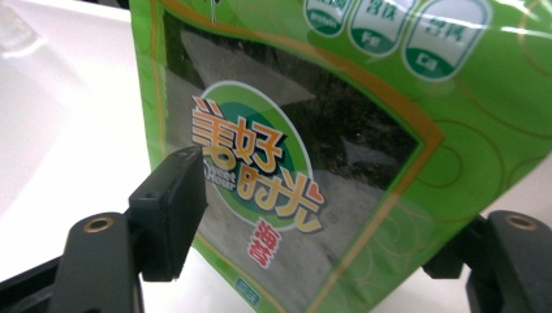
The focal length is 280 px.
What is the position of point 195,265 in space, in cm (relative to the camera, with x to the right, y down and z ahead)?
(-4.2, 5.7, 14.8)

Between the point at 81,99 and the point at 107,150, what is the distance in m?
0.04

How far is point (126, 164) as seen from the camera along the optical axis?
0.18 m

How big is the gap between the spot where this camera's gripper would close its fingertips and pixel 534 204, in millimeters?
96

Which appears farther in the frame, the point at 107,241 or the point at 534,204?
the point at 534,204

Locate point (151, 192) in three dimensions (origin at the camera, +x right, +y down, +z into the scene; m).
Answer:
(-0.031, 0.009, 0.071)

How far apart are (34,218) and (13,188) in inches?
0.86

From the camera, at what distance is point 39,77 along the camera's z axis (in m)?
0.16

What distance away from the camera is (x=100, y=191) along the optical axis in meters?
0.17

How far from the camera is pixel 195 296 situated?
0.14 meters

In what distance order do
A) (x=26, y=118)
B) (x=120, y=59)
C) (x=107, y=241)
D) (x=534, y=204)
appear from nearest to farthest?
1. (x=107, y=241)
2. (x=534, y=204)
3. (x=120, y=59)
4. (x=26, y=118)

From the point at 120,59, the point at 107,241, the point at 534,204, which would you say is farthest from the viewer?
the point at 120,59

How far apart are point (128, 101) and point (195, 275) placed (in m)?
0.12

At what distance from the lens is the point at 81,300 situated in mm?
50

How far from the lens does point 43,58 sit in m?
0.16

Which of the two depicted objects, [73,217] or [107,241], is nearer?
[107,241]

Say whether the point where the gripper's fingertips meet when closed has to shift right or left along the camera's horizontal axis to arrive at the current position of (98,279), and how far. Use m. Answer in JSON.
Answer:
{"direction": "left", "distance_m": 0.043}

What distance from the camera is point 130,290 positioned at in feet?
0.17

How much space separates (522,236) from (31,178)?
0.24 metres

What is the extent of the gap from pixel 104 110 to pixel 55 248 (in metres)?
0.09

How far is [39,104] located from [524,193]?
252mm

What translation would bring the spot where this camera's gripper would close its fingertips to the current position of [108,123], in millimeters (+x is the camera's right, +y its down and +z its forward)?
(-123, -29, 81)

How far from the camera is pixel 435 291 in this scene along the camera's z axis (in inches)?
5.08

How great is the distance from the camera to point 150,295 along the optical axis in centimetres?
14.5

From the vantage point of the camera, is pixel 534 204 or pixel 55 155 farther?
pixel 55 155

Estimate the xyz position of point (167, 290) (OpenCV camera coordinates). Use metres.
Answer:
(-0.056, 0.069, 0.145)

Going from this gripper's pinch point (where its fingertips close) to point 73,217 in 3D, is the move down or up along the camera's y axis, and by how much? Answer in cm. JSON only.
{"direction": "down", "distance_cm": 3.0}
